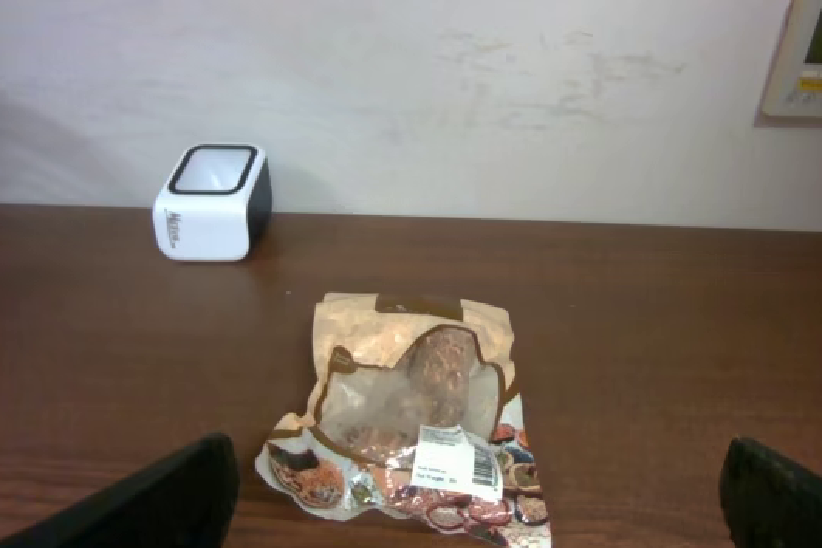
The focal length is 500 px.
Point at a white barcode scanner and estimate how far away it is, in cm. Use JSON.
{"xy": [211, 211], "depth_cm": 48.4}
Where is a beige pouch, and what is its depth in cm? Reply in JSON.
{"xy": [411, 353], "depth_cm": 34.4}
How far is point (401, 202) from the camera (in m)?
0.632
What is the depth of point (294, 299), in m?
0.455
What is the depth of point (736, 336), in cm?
42.7
